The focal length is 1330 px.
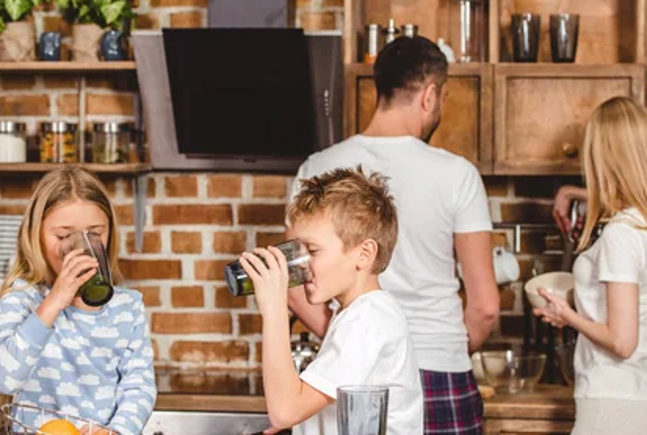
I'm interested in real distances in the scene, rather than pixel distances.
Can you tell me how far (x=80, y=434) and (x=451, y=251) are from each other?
4.83ft

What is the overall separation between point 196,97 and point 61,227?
118 centimetres

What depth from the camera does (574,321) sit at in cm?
302

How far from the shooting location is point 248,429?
328 centimetres

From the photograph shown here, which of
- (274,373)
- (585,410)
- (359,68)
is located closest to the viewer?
(274,373)

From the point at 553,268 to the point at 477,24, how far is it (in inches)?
28.6

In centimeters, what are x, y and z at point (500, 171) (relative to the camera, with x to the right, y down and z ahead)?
(48, -12, 358)

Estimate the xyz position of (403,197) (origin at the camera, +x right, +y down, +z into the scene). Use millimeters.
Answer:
(184, -45, 3063)

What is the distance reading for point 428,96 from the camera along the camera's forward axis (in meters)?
3.13

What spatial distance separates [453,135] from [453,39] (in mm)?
316

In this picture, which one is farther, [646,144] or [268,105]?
[268,105]

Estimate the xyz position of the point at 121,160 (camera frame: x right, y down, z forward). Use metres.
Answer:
(-0.57, -0.16, 3.77)

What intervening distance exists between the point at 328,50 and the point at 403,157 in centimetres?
67

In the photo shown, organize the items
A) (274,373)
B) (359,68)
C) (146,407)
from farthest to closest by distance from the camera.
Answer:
1. (359,68)
2. (146,407)
3. (274,373)

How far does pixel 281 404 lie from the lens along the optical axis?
6.70 feet

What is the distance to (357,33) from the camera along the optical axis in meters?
3.68

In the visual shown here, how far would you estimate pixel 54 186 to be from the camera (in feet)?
8.61

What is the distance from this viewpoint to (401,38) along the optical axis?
316cm

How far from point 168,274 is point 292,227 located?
169 cm

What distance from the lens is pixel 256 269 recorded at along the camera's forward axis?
2043 mm

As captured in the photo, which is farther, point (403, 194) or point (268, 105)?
point (268, 105)

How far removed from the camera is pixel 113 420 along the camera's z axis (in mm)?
2391

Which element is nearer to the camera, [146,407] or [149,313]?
[146,407]
